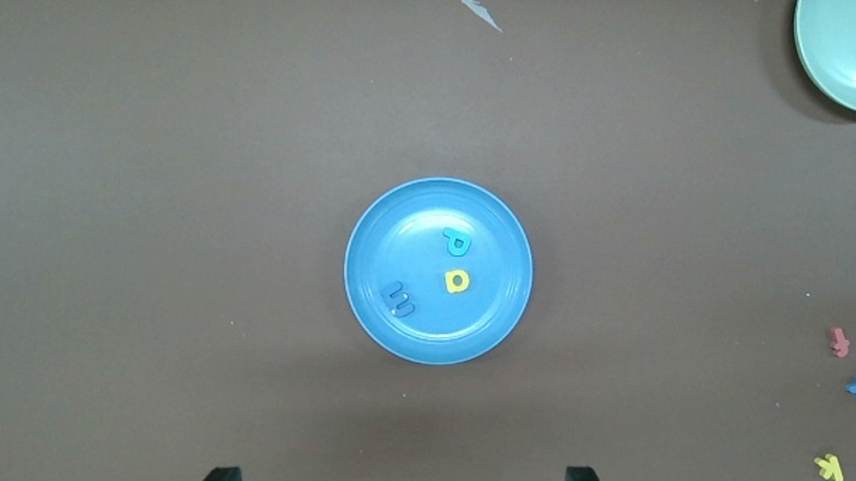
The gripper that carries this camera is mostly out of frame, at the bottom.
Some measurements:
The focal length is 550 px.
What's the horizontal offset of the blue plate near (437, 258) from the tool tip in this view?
Right: 7 millimeters
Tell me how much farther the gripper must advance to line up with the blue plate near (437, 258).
434 millimeters
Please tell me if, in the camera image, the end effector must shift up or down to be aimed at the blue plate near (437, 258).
Up
